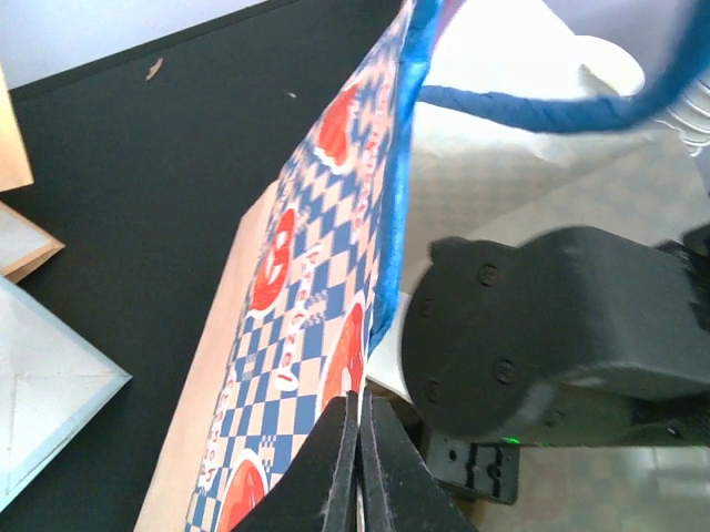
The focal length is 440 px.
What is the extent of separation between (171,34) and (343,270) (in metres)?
0.55

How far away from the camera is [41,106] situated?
0.45m

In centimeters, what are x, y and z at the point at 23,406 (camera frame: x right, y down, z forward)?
(-22.5, 9.3, 29.0)

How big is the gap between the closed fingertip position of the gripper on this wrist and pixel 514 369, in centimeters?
4.1

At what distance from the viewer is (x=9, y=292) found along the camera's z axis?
1.081ft

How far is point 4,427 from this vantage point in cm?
27.7

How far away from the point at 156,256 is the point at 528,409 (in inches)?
14.98

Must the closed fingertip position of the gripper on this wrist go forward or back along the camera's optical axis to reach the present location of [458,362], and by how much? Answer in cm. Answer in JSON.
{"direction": "forward", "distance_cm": 2.9}

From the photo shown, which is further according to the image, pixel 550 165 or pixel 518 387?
pixel 550 165

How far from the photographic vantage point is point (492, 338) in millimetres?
116

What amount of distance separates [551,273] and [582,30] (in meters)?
0.65

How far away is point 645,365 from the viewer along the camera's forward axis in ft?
0.30

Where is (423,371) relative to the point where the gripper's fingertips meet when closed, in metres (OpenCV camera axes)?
(0.020, -0.001, 0.041)

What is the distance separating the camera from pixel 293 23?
1.970 feet

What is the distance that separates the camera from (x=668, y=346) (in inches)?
3.85

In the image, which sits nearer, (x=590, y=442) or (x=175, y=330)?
(x=590, y=442)

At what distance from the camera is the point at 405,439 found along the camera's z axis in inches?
2.77

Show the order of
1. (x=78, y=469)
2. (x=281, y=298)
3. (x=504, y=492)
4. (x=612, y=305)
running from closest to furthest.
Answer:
1. (x=612, y=305)
2. (x=281, y=298)
3. (x=504, y=492)
4. (x=78, y=469)

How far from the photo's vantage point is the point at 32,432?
0.28m

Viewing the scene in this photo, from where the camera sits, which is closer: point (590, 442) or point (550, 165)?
point (590, 442)

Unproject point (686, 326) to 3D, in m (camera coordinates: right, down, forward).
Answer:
(0.082, 0.014, 0.107)

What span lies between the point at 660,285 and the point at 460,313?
0.05 m

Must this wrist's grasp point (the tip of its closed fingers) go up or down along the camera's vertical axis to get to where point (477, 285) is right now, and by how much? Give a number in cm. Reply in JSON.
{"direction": "up", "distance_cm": 2.8}

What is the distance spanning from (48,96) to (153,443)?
1.263 ft

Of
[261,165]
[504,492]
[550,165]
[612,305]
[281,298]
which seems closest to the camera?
[612,305]

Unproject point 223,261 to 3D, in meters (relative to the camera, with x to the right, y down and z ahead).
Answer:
(-0.128, -0.008, 0.417)
